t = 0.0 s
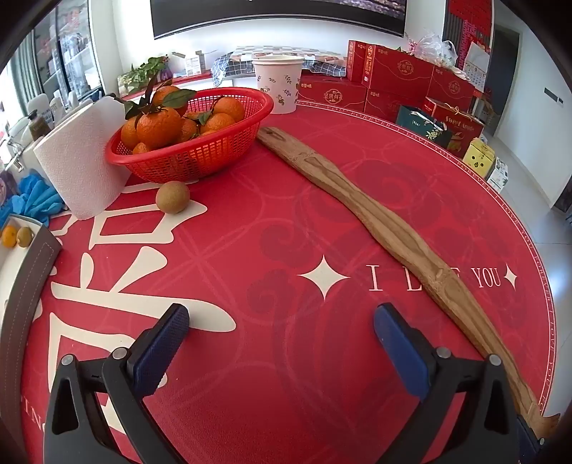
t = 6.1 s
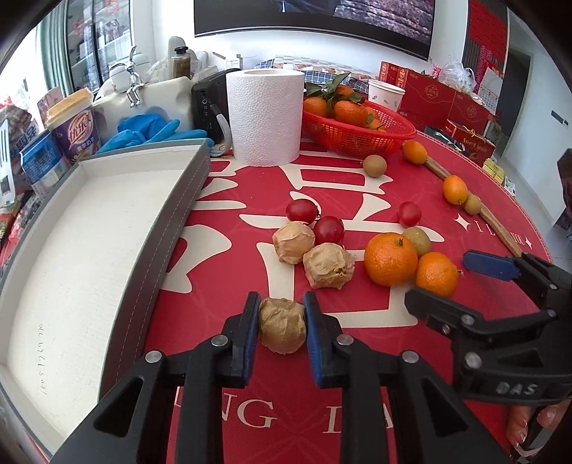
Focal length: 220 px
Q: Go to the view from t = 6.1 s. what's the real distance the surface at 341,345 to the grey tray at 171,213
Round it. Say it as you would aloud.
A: five inches
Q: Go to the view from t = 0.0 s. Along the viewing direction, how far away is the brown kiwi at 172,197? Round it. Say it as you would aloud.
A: six inches
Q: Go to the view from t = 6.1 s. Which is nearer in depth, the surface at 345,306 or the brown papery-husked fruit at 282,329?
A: the brown papery-husked fruit at 282,329
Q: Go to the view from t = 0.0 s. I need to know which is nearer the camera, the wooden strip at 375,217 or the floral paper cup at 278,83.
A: the wooden strip
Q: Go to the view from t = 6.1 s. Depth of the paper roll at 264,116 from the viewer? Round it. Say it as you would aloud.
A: seven inches
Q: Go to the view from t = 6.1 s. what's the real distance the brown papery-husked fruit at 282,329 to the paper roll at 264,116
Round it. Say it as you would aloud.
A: seven inches
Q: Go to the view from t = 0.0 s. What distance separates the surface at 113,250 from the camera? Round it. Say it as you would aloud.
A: five inches
